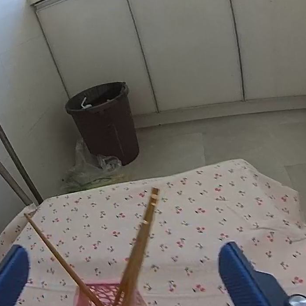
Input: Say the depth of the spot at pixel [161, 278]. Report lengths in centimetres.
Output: 37.9 cm.
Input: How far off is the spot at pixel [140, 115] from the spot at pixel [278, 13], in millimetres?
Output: 790 mm.
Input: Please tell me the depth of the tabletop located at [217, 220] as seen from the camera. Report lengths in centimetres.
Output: 44.8 cm.
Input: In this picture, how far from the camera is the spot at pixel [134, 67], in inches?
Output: 44.5 in.
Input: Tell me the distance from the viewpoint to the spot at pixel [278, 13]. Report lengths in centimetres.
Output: 92.0 cm.
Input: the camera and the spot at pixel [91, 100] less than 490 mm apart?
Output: No.
